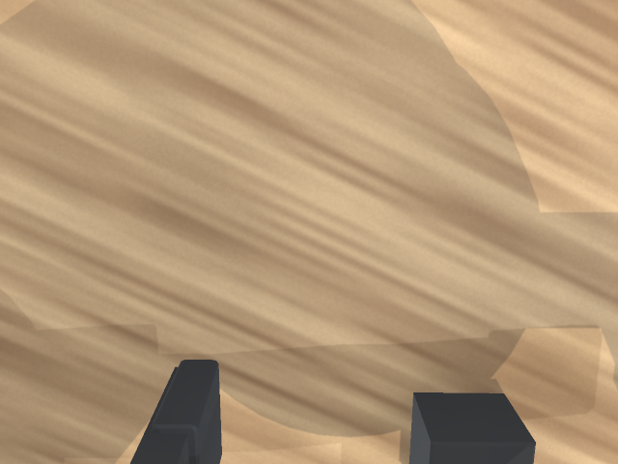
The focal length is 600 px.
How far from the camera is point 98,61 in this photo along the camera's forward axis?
0.432 ft

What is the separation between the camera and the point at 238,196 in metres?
0.14

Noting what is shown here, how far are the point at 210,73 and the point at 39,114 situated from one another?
3.9 centimetres

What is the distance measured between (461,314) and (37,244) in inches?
4.00

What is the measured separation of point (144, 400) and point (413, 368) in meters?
0.07

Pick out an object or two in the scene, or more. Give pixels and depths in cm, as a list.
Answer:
- block (467, 430): 13.3 cm

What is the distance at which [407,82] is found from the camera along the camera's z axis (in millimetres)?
133

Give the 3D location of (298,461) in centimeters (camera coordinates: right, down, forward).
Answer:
(-0.3, 5.9, 15.5)

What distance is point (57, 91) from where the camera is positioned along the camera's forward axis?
0.13 meters

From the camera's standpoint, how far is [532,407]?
15.2cm

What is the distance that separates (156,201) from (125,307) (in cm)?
2.7

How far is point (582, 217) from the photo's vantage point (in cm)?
14.0

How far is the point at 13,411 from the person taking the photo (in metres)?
0.15

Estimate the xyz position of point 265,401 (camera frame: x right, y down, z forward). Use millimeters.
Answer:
(-11, 42, 151)

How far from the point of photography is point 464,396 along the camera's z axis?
14.8 cm
